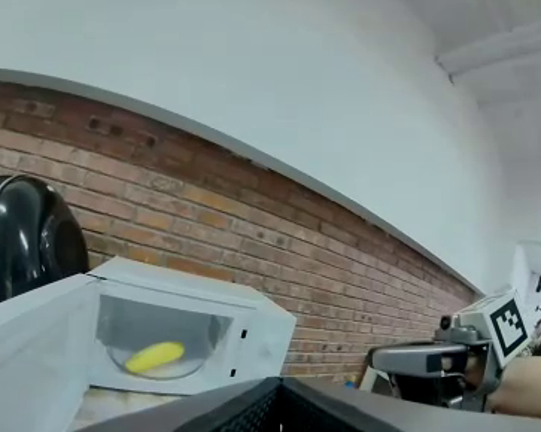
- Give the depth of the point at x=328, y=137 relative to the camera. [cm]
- 77 cm.
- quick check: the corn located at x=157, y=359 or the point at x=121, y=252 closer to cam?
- The corn located at x=157, y=359.
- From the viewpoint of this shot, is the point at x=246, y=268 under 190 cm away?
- Yes.
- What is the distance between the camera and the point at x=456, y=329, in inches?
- 7 in.
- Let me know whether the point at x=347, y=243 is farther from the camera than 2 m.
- No.
